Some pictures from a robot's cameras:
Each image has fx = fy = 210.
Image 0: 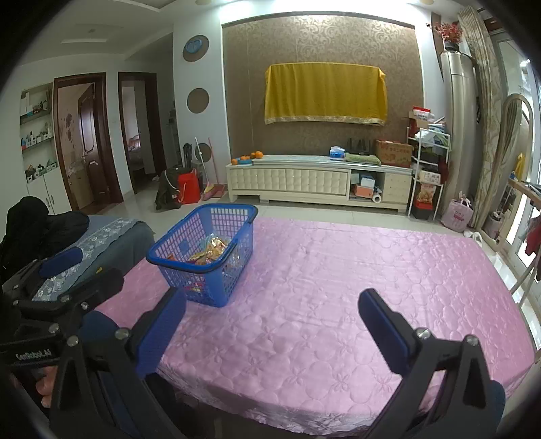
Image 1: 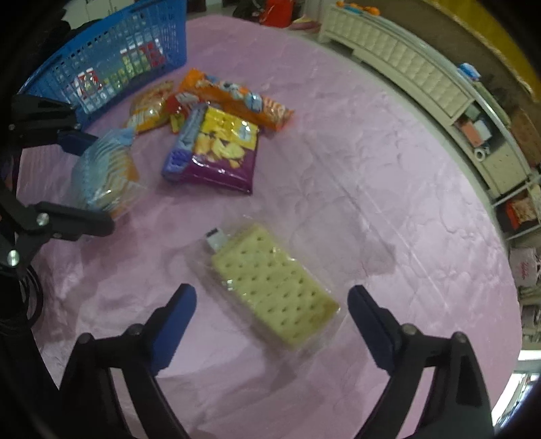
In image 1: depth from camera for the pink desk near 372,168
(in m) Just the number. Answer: 0.17
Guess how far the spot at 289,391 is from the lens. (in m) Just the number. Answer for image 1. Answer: 0.11
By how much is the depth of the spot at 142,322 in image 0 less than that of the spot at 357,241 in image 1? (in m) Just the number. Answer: 0.07
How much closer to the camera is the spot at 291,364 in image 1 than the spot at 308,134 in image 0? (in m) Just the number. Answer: 1.78
